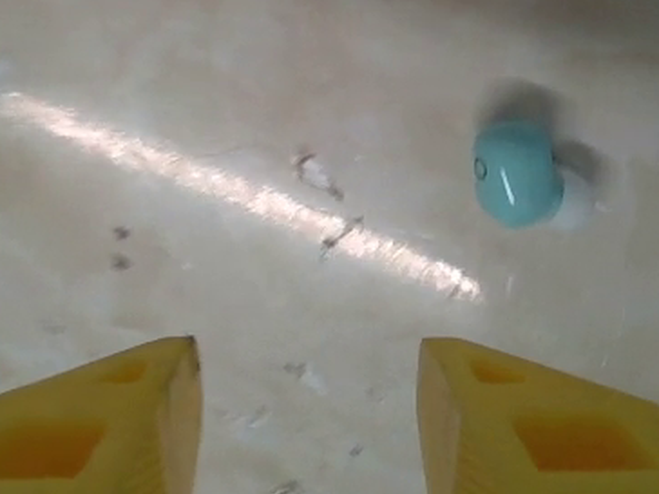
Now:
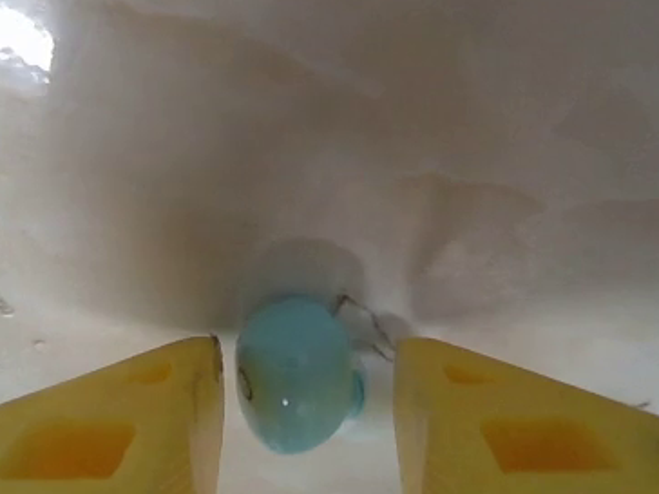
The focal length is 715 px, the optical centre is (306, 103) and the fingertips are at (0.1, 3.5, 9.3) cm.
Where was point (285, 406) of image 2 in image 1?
[508, 193]
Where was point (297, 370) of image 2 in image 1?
[515, 171]
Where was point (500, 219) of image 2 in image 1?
[644, 75]
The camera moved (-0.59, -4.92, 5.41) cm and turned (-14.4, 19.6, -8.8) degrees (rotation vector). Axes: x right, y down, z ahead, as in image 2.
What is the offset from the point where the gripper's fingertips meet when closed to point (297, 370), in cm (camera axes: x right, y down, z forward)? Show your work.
In image 1: (515, 171)
Lens distortion: small
Corrected for the turn = (515, 171) rotated by (14.4, -19.6, 8.8) degrees = (266, 2)
Parallax in y = 2 - 370 = -368 px
Pixels from centre = 2 - 103 = -101 px
Depth = (focal length · move down - pixels from centre · move ahead) / parallax = (715 · (-4.92) - (-101) · 5.41) / (-368) = (-3517.8 - (-546.41)) / (-368) = -2971.39 / (-368) = 8.1 cm
Right of the camera = (x - centre x) · depth / focal length = (297 - 306) · 8.1 / 715 = -0.1 cm
Down from the camera = (y - centre y) · depth / focal length = (370 - 103) · 8.1 / 715 = 3.0 cm
From the fingertips = (right, down, depth) - fingertips = (-0.1, 3.0, 8.1) - (0.1, 3.5, 9.3) = (-0.2, -0.5, -1.2) cm
Between the fingers? maybe
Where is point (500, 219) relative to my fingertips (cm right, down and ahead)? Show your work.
In image 1: (644, 75)
Lens distortion: small
Corrected for the turn = (644, 75) rotated by (14.4, -19.6, 8.8) degrees = (397, -68)
Parallax in y = -68 - 219 = -287 px
Pixels from centre = -68 - 103 = -171 px
Depth = (focal length · move down - pixels from centre · move ahead) / parallax = (715 · (-4.92) - (-171) · 5.41) / (-287) = (-3517.8 - (-925.11)) / (-287) = -2592.69 / (-287) = 9.0 cm
Right of the camera = (x - centre x) · depth / focal length = (500 - 306) · 9.0 / 715 = 2.4 cm
Down from the camera = (y - centre y) · depth / focal length = (219 - 103) · 9.0 / 715 = 1.5 cm
From the fingertips = (right, down, depth) - fingertips = (2.4, 1.5, 9.0) - (0.1, 3.5, 9.3) = (2.3, -2.0, -0.3) cm
Between the fingers? no
